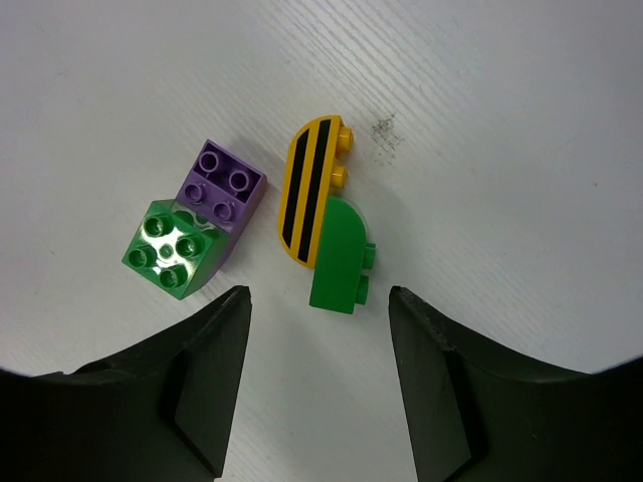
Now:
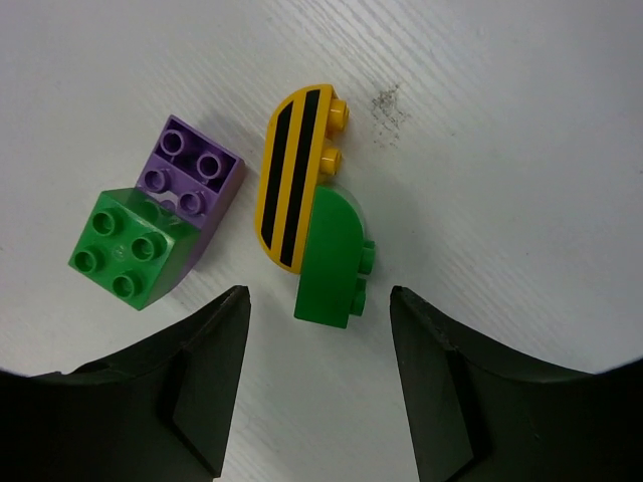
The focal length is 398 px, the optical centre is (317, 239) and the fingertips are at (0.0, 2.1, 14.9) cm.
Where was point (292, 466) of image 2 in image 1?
[304, 447]
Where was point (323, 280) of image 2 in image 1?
[332, 274]
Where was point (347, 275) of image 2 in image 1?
[353, 270]
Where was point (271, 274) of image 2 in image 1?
[290, 270]
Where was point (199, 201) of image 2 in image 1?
[230, 209]
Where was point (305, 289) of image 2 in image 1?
[318, 281]
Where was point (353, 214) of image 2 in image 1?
[357, 219]
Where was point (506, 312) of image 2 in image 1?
[488, 304]
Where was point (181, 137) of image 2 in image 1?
[216, 157]
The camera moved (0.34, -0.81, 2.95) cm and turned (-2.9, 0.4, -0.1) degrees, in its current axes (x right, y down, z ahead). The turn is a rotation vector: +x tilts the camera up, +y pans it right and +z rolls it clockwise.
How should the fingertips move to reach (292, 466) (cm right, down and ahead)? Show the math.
Match in image 1: (304, 447)
Lens distortion: small
With the camera's turn undone = (304, 447) rotated by (2.9, -0.4, 0.1) degrees = (301, 422)
Disparity in y = 422 - 466 = -44 px
Pixels from centre = 422 - 239 = 183 px
Depth = (focal length * move down - pixels from centre * move ahead) / disparity = (398 * (-0.81) - 183 * 2.95) / (-44) = (-322.38 - 539.85) / (-44) = -862.23 / (-44) = 19.6 cm
Right of the camera = (x - centre x) * depth / focal length = (292 - 317) * 19.6 / 398 = -1.2 cm
Down from the camera = (y - centre y) * depth / focal length = (466 - 239) * 19.6 / 398 = 11.2 cm
Offset = (right, down, depth) - fingertips = (-1.2, 11.2, 19.6) - (0.0, 2.1, 14.9) = (-1.2, 9.1, 4.7) cm
Is that point where the fingertips would close? no
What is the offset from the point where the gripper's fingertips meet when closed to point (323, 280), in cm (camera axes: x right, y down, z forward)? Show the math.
Match in image 1: (332, 274)
Lens distortion: small
With the camera's turn undone = (332, 274) rotated by (2.9, -0.4, 0.1) degrees = (329, 254)
Disparity in y = 254 - 280 = -26 px
Pixels from centre = 254 - 239 = 15 px
Depth = (focal length * move down - pixels from centre * move ahead) / disparity = (398 * (-0.81) - 15 * 2.95) / (-26) = (-322.38 - 44.25) / (-26) = -366.63 / (-26) = 14.1 cm
Right of the camera = (x - centre x) * depth / focal length = (323 - 317) * 14.1 / 398 = 0.2 cm
Down from the camera = (y - centre y) * depth / focal length = (280 - 239) * 14.1 / 398 = 1.5 cm
Offset = (right, down, depth) - fingertips = (0.2, 1.5, 14.1) - (0.0, 2.1, 14.9) = (0.2, -0.6, -0.8) cm
Is that point where the fingertips would close? maybe
